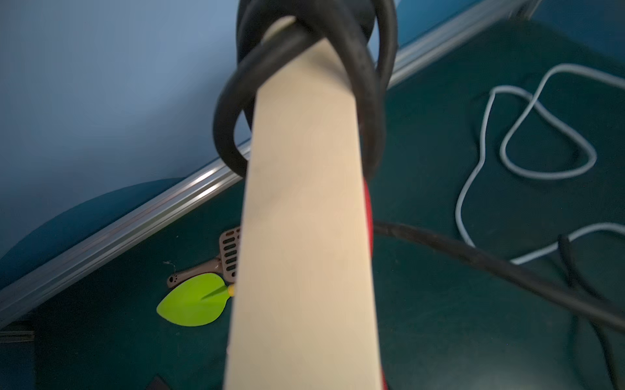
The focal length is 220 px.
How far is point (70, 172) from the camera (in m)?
0.252
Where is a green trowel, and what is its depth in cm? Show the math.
Pixel: (192, 306)
Edge pixels: (176, 286), (219, 315)
Apparent size = sqrt((219 - 176)**2 + (315 - 286)**2) = 52 px
Real size ~ 7.8 cm
Depth = focal length * real size / apparent size = 220 * 7.8 / 52 = 33.0 cm
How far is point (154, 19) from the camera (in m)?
0.202
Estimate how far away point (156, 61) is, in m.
0.225
